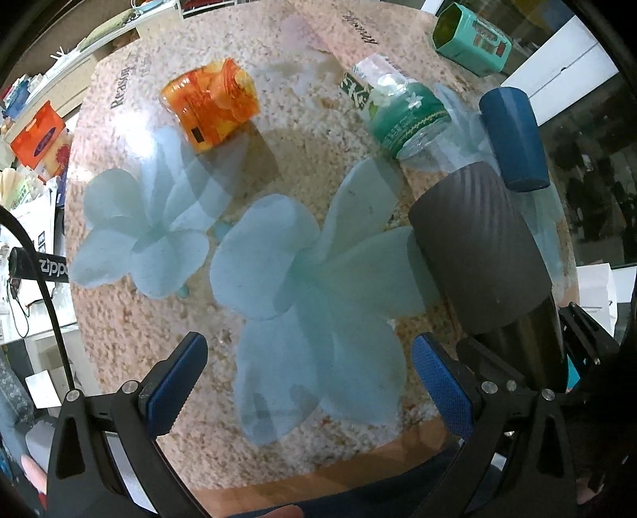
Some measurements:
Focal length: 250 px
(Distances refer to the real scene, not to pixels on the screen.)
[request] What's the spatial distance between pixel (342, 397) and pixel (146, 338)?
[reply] The distance is about 162 millimetres.
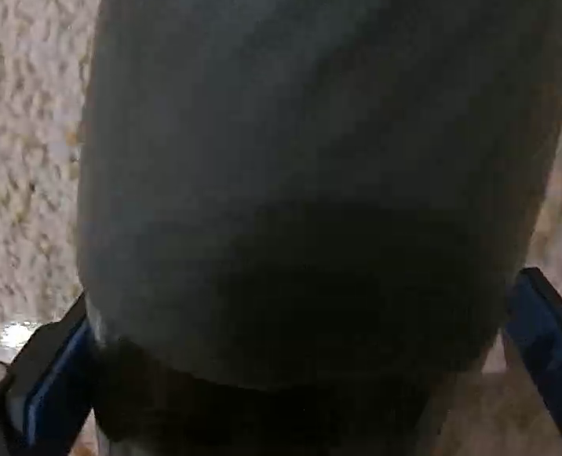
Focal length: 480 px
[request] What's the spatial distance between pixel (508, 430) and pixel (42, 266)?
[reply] The distance is about 112 millimetres.
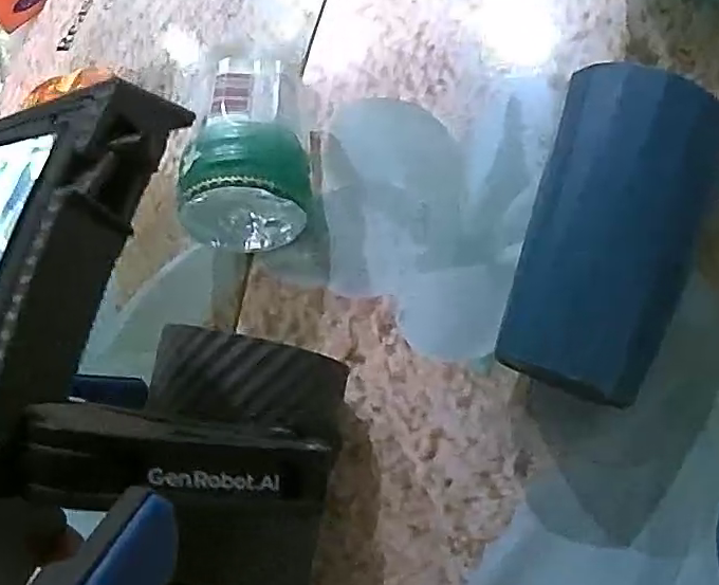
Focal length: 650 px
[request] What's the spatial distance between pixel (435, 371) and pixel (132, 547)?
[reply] The distance is about 196 millimetres.
